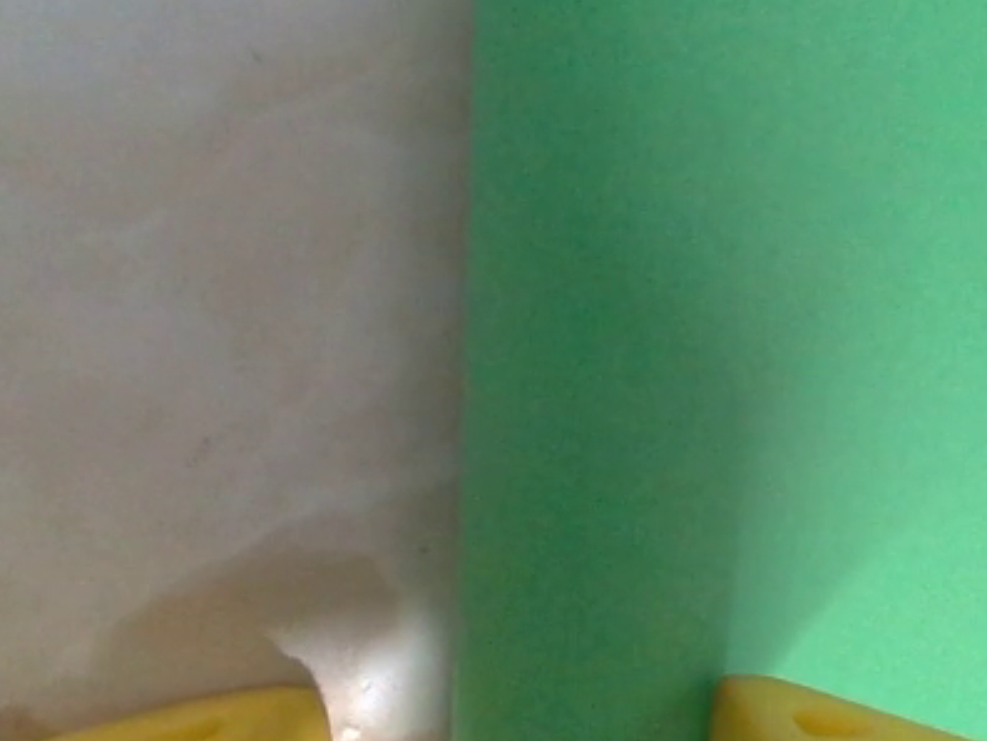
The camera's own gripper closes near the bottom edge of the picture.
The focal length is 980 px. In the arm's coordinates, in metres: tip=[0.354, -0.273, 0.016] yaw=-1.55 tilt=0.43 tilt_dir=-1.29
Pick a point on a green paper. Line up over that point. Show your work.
Green paper: pixel (856, 43)
Going straight down, the gripper lands at: (504, 721)
Offset right in the image: about 0.032 m
Offset up in the image: about 0.061 m
Image right, in the arm's axes = (cos(yaw), sin(yaw)) = (cos(-1.55), sin(-1.55)) = (0.021, -1.000)
Image up, in the arm's axes = (-sin(yaw), cos(yaw)) = (1.000, 0.021)
Move = offset right * image right + offset up * image up = 0.032 * (0.021, -1.000) + 0.061 * (1.000, 0.021) = (0.062, -0.031) m
Target = tip + move = (0.354, -0.273) + (0.062, -0.031) = (0.416, -0.304) m
Length of the move = sqrt(0.062^2 + (-0.031)^2) = 0.069 m
Lined up before moving (within 0.02 m)? 0.069 >= 0.02, so no
